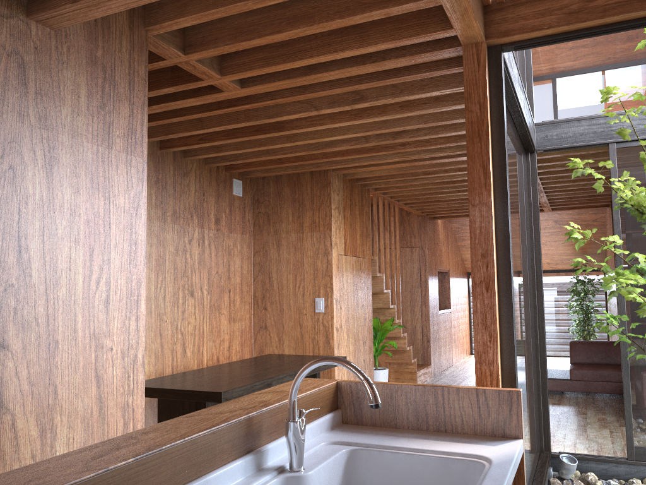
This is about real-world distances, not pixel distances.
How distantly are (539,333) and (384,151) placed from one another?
181 centimetres

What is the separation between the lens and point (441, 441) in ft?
5.05

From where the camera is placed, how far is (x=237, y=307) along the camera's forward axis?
5.00 metres

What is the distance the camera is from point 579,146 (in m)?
4.20

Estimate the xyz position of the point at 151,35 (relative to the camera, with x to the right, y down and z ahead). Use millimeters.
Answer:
(-749, -873, 2321)

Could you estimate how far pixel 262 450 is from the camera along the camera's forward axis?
133 cm

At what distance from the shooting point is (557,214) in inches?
349

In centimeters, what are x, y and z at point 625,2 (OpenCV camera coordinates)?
(117, -96, 222)

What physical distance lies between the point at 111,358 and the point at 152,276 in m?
2.08

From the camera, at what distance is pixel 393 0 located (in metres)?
2.13

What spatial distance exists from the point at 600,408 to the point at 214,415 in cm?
540

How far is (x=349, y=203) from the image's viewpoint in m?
5.36

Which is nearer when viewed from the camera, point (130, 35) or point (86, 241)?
point (86, 241)

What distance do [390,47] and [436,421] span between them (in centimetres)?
162

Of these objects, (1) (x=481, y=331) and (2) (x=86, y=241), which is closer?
(2) (x=86, y=241)

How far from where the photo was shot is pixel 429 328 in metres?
7.91

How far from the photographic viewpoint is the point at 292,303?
5.07 meters

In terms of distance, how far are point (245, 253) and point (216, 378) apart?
195 cm

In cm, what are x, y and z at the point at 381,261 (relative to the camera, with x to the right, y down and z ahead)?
(55, 17, 631)

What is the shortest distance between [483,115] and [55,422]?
6.60 ft

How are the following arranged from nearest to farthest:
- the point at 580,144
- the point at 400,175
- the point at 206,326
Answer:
the point at 580,144 < the point at 206,326 < the point at 400,175

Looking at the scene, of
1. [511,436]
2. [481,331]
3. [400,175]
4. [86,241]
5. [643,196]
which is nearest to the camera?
[511,436]

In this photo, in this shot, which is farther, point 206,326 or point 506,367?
point 206,326
